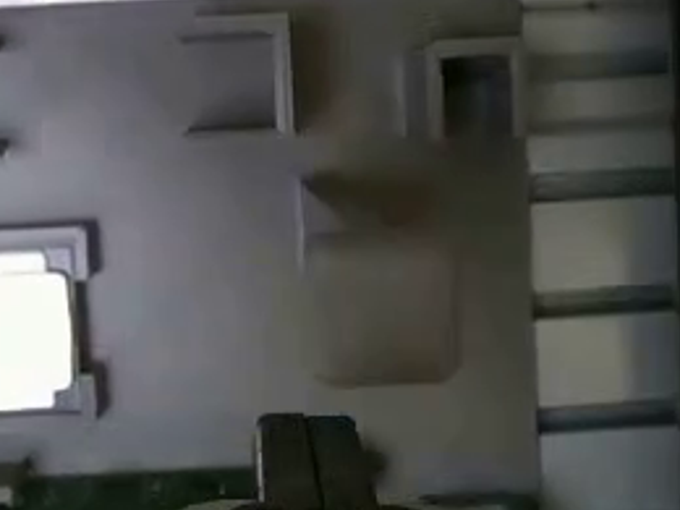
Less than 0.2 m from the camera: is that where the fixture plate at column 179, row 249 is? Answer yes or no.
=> no
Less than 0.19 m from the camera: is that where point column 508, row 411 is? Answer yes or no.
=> no
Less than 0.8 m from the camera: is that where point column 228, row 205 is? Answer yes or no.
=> yes
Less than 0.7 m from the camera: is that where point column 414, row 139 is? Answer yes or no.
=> yes
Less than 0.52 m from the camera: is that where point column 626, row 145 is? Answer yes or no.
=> yes
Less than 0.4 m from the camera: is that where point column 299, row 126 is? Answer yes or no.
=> yes
